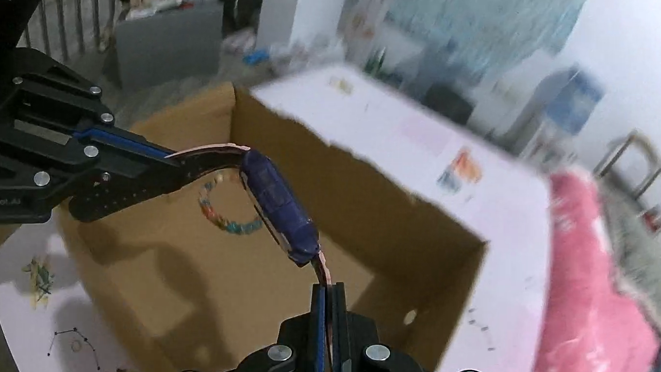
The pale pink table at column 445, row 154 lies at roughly 493mm from the camera.
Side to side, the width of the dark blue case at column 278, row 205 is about 15mm.
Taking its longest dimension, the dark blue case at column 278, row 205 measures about 51mm.
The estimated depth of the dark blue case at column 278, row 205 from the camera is 110mm.
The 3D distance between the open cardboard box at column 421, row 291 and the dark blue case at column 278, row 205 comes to 223mm.
